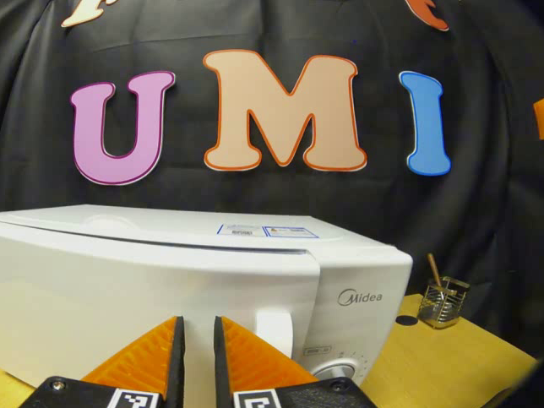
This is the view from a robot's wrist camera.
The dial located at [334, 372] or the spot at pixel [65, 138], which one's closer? The dial located at [334, 372].
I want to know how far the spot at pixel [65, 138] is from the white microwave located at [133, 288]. 634 millimeters.
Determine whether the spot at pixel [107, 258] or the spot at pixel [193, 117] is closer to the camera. The spot at pixel [107, 258].
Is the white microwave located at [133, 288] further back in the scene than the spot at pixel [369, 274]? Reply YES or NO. NO.
